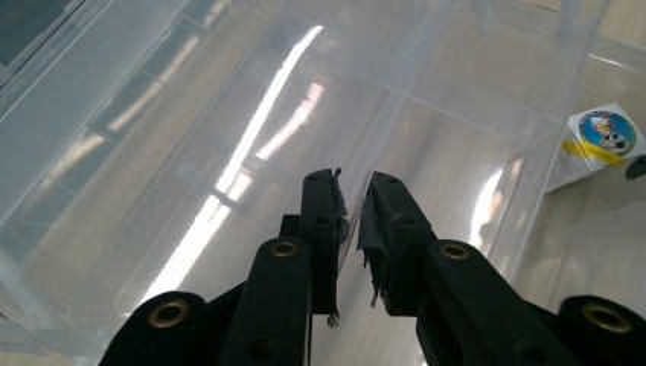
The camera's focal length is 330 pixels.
distance between the small labelled carton at pixel (602, 141) and the spot at pixel (598, 223): 8.9 cm
the small labelled carton at pixel (602, 141) depth: 23.8 cm
camera-to-spot at pixel (55, 150) distance: 32.2 cm
nearer to lens (the spot at pixel (454, 253) / the spot at pixel (224, 250)): the spot at pixel (454, 253)
range to the spot at pixel (470, 148): 31.4 cm
